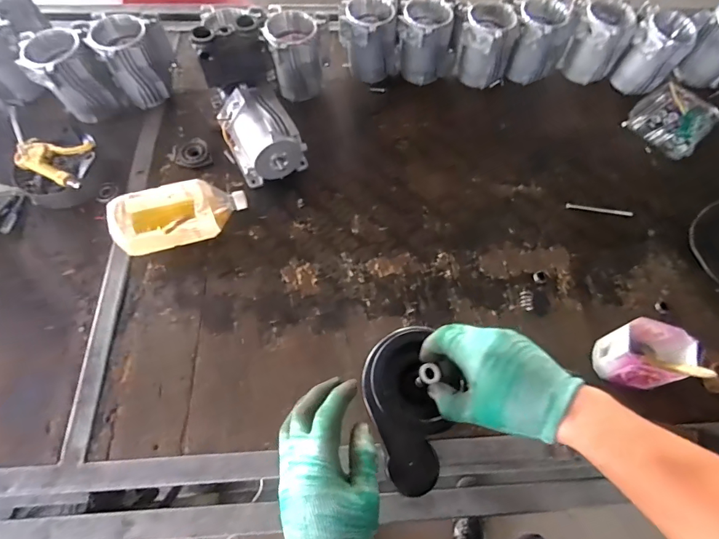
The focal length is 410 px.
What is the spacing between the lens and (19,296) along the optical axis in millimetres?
677

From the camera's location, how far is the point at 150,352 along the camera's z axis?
0.643m

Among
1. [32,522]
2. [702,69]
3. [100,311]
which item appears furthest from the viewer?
[702,69]

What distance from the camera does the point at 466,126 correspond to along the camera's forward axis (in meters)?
0.836

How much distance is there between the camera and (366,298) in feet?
2.251

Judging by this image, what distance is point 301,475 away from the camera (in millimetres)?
337

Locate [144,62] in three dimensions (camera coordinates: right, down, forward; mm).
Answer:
(-394, -380, 765)

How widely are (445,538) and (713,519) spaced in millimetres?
1049

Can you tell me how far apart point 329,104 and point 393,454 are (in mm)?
708

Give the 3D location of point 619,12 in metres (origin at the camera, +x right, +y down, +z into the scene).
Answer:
(0.551, -0.543, 0.846)

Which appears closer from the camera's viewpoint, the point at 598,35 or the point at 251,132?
the point at 251,132

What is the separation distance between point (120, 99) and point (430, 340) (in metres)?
0.817

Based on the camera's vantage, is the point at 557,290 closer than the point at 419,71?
Yes

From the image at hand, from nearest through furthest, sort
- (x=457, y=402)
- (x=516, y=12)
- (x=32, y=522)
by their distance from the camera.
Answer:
1. (x=457, y=402)
2. (x=32, y=522)
3. (x=516, y=12)

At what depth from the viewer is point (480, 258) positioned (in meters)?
0.726

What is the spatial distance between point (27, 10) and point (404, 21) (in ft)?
2.446

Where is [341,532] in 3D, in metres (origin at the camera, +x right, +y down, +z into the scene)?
(-0.013, 0.201, 0.317)

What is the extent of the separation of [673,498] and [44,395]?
0.761m

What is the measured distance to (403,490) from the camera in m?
0.414

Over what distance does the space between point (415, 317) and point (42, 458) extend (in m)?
0.558

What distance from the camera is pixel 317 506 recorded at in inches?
12.70

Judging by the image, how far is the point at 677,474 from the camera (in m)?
0.306

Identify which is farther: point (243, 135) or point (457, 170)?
point (457, 170)
